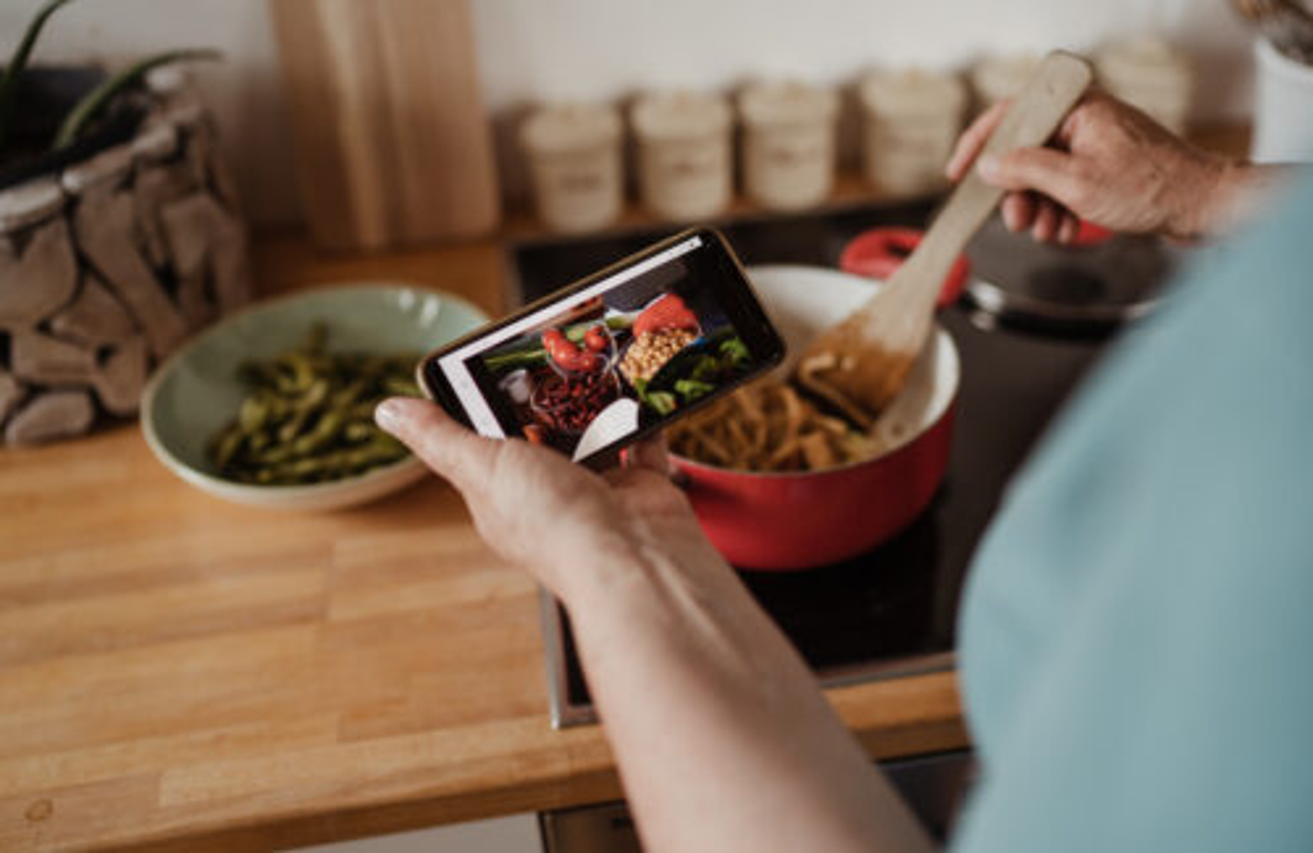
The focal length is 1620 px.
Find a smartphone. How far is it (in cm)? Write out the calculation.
Pixel: (613, 353)
Edge pixels: (445, 408), (760, 303)
Size in the image = sqrt((760 - 445)^2 + (408 - 303)^2) = 332 px
Actual size ≈ 16.4 cm
Distance from the camera = focal length * actual size / size in the image = 1620 * 16.4 / 332 = 80.0 cm
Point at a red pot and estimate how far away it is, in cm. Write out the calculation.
Pixel: (836, 492)
Edge pixels: (778, 568), (870, 284)
Size in the image = sqrt((870 - 778)^2 + (568 - 284)^2) = 299 px
Actual size ≈ 15.5 cm
Distance from the camera = focal length * actual size / size in the image = 1620 * 15.5 / 299 = 84.0 cm
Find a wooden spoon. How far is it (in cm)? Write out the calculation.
Pixel: (917, 282)
Edge pixels: (831, 402), (1075, 56)
Size in the image = sqrt((1075 - 831)^2 + (402 - 56)^2) = 423 px
Actual size ≈ 24.2 cm
Distance from the camera = focal length * actual size / size in the image = 1620 * 24.2 / 423 = 92.7 cm
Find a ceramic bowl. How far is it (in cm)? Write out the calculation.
Pixel: (269, 334)
Edge pixels: (150, 447), (463, 300)
Size in the image = sqrt((463 - 150)^2 + (447 - 300)^2) = 346 px
Actual size ≈ 21.0 cm
Distance from the camera = focal length * actual size / size in the image = 1620 * 21.0 / 346 = 98.3 cm
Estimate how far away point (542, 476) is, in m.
0.719
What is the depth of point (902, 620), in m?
0.851
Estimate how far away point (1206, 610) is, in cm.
49.7
